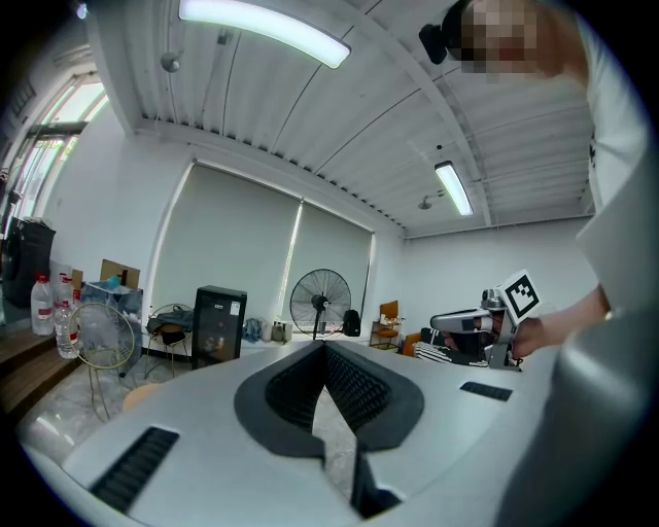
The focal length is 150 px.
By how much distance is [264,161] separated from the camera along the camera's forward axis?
183.2 cm

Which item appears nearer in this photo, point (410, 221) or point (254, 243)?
point (254, 243)

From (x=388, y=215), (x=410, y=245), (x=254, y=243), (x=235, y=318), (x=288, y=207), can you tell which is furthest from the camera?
(x=410, y=245)

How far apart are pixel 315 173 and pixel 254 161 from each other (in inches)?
36.30

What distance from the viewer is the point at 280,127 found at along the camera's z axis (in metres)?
1.429

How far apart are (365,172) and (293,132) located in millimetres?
1103

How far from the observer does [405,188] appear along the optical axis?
2185 millimetres

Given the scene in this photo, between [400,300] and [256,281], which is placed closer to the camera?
[256,281]

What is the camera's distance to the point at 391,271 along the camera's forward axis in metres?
3.317

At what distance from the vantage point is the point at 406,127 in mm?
1179

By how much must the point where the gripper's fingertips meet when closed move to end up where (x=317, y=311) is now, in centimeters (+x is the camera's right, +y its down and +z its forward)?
(-10.3, 51.6, 164.2)

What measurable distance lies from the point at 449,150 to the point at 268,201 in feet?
8.038

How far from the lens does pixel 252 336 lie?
1.761 m

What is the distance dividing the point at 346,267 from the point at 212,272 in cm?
216.8

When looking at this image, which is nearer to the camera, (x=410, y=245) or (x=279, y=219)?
(x=279, y=219)

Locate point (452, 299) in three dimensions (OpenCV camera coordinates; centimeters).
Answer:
(250.2, 72.9, 254.1)

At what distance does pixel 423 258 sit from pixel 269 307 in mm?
3333

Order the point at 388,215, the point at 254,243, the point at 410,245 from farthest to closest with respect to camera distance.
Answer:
the point at 410,245
the point at 388,215
the point at 254,243

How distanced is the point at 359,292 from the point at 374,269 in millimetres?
572

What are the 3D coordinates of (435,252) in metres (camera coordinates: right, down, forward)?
(2.441, -0.214, 3.069)

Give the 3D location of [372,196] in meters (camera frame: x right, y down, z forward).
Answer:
(0.822, -1.177, 2.584)

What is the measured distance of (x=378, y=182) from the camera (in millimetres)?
2194

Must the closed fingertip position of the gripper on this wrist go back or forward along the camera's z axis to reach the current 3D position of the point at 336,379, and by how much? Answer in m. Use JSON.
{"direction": "back", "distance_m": 0.020}

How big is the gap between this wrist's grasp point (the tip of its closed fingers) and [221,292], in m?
1.233

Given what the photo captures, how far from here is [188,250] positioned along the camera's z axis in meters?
1.570

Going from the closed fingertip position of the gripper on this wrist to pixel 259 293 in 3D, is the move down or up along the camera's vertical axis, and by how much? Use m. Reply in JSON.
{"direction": "down", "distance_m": 0.394}

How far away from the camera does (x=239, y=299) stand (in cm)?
109.3
